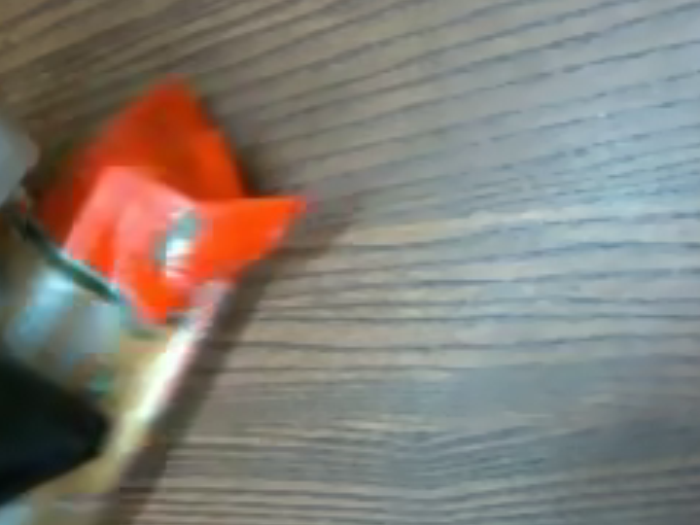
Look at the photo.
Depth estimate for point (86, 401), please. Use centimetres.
32.8 cm

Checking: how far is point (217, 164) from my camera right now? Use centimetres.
33.0 cm

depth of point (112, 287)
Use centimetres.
30.6 cm

